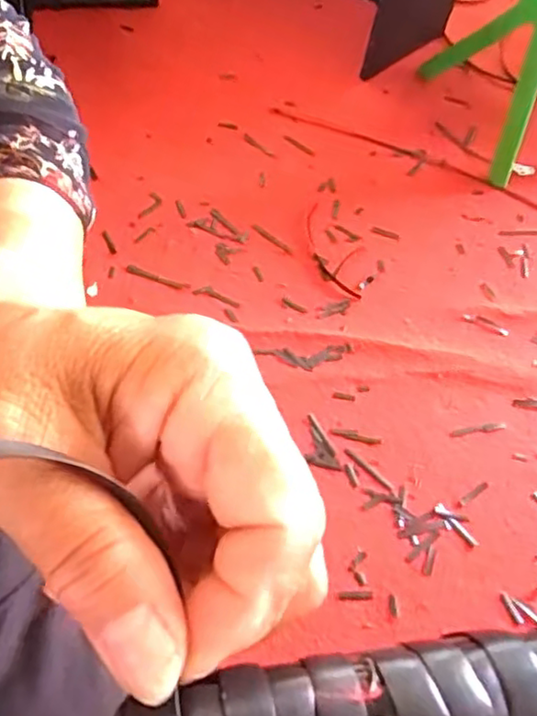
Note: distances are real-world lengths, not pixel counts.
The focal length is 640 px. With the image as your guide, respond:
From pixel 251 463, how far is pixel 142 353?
31mm

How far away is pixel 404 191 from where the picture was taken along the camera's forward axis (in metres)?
1.161

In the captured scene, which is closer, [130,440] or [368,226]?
[130,440]

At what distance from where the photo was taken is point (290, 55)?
1.351 m

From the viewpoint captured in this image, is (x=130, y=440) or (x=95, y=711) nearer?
(x=130, y=440)

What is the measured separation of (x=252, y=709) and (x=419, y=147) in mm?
1247

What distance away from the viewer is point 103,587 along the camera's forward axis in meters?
0.118

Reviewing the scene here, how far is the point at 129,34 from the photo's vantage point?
1.378 metres

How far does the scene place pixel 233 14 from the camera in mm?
1450

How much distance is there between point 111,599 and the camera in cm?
11.8

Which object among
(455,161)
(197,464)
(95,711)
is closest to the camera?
(197,464)

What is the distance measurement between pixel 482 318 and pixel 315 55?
71.7 cm

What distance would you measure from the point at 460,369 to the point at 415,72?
77.4 cm

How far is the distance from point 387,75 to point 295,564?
56.83 inches

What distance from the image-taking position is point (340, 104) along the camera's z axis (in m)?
1.267

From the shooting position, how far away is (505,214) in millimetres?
1158

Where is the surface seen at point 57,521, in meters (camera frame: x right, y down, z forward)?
(-0.039, 0.030, 0.118)

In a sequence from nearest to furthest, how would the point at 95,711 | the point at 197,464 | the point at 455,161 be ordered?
1. the point at 197,464
2. the point at 95,711
3. the point at 455,161

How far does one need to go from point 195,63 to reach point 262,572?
4.661ft

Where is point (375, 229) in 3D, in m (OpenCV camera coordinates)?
(0.181, -0.221, 1.098)

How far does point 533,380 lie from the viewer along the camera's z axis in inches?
37.68

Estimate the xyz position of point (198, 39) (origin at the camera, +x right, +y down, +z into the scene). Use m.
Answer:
(-0.155, -0.707, 1.389)

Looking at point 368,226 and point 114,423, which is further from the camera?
point 368,226
